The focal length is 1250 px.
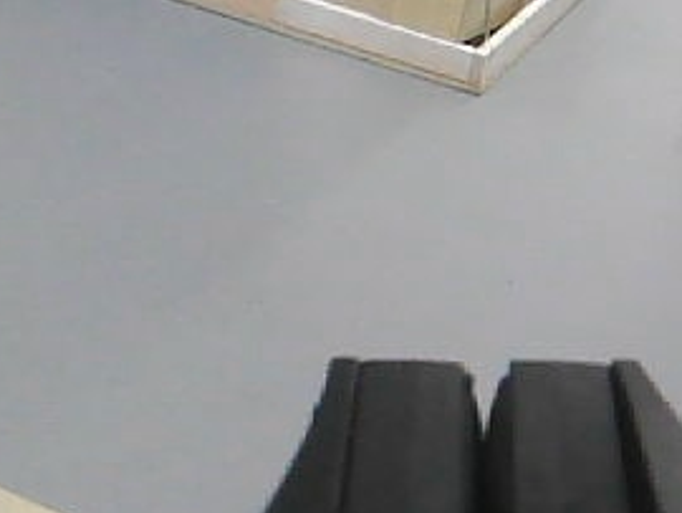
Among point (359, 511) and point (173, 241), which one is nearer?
point (359, 511)

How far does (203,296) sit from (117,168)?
0.402 meters

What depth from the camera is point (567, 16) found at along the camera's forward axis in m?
3.142

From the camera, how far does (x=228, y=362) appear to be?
5.779ft

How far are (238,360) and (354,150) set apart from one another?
0.685 meters

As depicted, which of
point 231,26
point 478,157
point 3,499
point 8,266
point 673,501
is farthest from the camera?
point 231,26

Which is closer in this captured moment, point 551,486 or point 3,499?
point 551,486

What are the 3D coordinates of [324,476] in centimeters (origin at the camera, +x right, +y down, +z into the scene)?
(-0.1, 1.6, 9.3)

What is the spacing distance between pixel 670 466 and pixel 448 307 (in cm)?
185.7

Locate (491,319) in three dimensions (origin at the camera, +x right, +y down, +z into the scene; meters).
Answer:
(0.231, 0.099, 1.932)

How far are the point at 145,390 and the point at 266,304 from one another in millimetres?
261

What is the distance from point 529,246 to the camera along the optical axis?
212.8cm

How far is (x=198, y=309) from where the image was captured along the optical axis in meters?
1.853

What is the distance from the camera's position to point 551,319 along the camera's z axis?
1.955 metres

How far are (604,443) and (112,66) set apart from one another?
2.491m

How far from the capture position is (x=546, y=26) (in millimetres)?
3016

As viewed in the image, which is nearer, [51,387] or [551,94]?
[51,387]

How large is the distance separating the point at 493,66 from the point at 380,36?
26.1 centimetres

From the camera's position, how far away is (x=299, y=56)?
2.676 m

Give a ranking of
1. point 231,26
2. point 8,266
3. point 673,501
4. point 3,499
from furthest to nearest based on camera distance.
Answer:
point 231,26, point 8,266, point 3,499, point 673,501

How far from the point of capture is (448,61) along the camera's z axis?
105.28 inches

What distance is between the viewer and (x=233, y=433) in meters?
1.640

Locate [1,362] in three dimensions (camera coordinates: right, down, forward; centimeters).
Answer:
(-43.5, 13.3, 171.0)
